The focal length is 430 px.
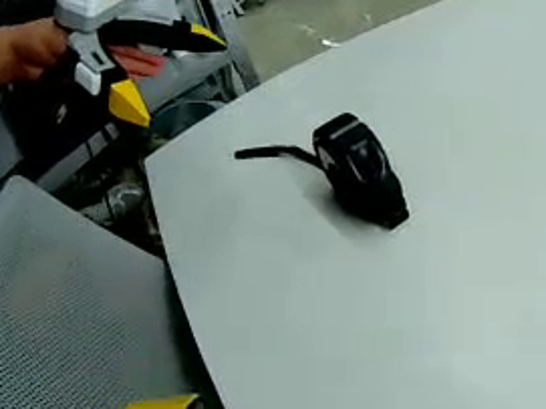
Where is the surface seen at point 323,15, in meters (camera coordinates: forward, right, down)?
(3.584, 0.357, -1.688)

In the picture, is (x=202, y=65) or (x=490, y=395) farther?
(x=202, y=65)

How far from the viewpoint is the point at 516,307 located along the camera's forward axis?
10.59 inches

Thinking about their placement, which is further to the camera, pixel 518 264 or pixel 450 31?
pixel 450 31

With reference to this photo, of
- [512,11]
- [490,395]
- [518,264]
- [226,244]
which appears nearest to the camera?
[490,395]

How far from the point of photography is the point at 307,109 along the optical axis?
1.975 feet

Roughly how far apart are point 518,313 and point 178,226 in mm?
394

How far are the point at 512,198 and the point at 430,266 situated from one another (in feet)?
0.34

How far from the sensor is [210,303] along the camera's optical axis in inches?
16.09

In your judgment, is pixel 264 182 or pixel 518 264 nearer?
pixel 518 264

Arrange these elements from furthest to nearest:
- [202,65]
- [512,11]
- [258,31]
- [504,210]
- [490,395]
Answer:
[258,31] → [202,65] → [512,11] → [504,210] → [490,395]

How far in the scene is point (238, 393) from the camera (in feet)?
1.06

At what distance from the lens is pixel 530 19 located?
1.912ft

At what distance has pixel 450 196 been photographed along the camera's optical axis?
37.5 centimetres

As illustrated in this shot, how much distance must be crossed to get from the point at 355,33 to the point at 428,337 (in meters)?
3.08

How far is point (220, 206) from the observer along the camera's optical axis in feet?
1.69

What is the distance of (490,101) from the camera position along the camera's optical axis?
454mm

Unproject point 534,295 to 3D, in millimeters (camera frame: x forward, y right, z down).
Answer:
(268, 189, 70)

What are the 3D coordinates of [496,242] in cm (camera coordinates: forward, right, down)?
(31.6, 18.2, 3.3)

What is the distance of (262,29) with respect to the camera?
12.944ft

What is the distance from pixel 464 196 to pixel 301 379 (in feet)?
0.73

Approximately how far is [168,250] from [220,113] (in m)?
0.29

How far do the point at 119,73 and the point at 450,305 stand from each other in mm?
339
